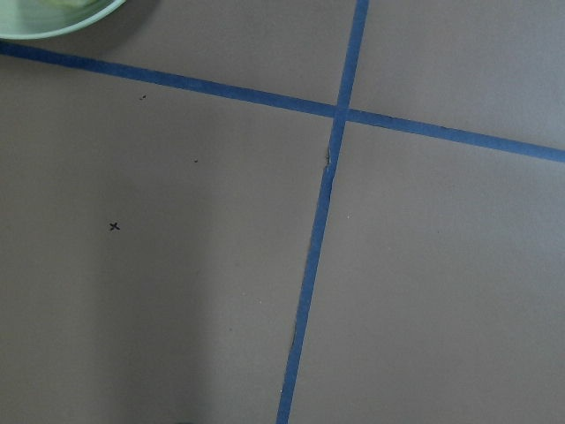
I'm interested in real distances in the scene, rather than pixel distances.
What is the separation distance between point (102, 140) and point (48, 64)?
2.78 inches

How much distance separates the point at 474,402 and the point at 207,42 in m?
0.39

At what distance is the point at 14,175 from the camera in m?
0.33

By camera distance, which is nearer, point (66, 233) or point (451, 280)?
point (66, 233)

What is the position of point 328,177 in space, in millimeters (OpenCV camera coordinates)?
(38, -28, 340)

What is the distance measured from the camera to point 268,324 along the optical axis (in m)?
0.35

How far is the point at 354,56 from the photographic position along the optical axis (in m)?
0.33

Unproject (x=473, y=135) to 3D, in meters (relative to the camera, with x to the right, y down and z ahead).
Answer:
(0.160, -0.063, 0.344)

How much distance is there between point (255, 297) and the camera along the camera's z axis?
1.134ft

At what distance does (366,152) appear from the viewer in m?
0.34

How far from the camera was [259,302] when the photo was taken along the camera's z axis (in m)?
0.35

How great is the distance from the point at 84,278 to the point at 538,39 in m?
0.43

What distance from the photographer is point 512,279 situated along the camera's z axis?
0.36 m

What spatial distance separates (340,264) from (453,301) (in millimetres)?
105

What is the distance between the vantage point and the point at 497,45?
0.34 meters

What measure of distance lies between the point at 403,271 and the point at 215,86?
22.1 cm

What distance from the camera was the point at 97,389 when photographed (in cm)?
34.5

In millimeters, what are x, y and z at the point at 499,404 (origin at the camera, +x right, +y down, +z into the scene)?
(194, 174, 366)

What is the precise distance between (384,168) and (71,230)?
0.862ft
